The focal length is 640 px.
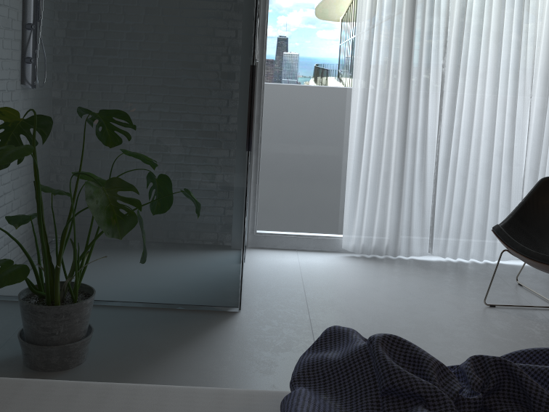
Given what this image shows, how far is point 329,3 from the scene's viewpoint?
4.29 m

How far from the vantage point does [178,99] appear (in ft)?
10.4

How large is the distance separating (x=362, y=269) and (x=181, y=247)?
1.40m

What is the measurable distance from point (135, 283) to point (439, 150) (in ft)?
7.43

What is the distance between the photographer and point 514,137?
434 cm

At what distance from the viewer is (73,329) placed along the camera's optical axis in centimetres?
266

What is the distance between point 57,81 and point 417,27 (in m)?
2.41

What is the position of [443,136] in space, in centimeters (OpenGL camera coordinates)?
(116, 48, -441)

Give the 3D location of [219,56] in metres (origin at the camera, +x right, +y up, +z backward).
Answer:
(-0.27, 0.74, -3.13)

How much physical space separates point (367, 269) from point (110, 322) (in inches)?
69.8

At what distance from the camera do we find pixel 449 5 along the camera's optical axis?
165 inches

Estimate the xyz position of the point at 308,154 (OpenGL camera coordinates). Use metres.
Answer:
(0.24, 0.36, -4.51)

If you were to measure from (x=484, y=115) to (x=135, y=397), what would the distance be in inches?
136

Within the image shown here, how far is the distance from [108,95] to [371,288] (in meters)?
1.89

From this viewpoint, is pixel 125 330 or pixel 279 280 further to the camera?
pixel 279 280

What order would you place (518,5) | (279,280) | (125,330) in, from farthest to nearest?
(518,5) > (279,280) > (125,330)

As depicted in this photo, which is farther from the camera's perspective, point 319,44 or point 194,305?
point 319,44

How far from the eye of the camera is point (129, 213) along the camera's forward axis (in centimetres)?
228

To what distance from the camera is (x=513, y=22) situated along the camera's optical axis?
425cm

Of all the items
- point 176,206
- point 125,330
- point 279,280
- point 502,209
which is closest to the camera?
point 125,330

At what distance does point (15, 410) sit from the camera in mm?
1537

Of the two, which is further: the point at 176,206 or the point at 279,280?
the point at 279,280

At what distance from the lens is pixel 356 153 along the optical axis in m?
4.39
